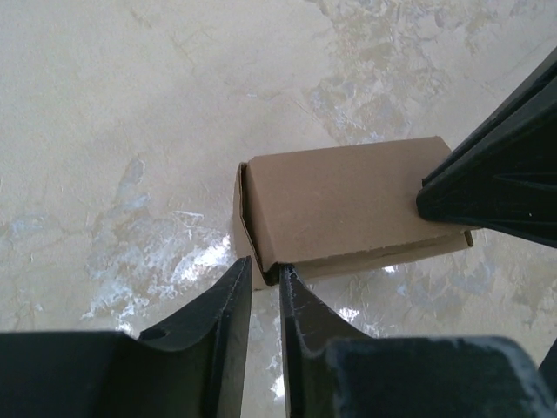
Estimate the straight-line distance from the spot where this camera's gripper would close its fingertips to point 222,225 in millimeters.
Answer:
115

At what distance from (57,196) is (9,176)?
3.6 centimetres

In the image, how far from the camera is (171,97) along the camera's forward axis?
0.902 feet

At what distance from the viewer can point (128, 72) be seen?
0.898 feet

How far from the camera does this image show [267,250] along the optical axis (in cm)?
14.1

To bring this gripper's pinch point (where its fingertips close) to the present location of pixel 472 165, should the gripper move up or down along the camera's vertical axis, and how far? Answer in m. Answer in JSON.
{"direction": "up", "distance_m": 0.041}

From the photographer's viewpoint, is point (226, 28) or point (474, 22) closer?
point (226, 28)

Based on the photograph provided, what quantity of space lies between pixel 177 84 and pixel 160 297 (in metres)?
0.170

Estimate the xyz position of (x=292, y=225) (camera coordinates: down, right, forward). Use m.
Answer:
(0.006, 0.004, 0.143)

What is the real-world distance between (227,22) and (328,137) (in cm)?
14.0

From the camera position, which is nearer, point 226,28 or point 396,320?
point 396,320

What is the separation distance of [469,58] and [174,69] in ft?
0.951

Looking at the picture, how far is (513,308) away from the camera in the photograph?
280mm

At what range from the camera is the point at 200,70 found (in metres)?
0.286

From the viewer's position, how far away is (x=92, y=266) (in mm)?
232

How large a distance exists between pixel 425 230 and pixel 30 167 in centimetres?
26.5

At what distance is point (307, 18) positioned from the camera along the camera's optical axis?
0.320 metres

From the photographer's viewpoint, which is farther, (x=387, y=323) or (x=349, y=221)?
(x=387, y=323)

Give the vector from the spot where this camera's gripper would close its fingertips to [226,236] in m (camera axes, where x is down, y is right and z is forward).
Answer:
(-0.006, -0.035, 0.106)

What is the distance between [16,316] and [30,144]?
121 mm

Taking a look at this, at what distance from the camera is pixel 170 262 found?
24.2cm

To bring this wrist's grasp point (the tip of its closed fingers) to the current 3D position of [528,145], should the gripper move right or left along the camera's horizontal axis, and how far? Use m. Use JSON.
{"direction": "right", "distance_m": 0.081}

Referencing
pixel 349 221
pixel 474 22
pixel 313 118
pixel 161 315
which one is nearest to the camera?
pixel 349 221

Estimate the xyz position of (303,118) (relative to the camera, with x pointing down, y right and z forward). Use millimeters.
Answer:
(-80, 16, 291)

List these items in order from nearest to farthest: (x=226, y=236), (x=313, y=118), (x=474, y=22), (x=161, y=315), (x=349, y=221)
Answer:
(x=349, y=221) < (x=161, y=315) < (x=226, y=236) < (x=313, y=118) < (x=474, y=22)

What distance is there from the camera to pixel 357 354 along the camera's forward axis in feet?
0.107

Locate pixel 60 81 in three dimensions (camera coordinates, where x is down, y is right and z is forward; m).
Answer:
(-0.102, -0.175, 0.262)
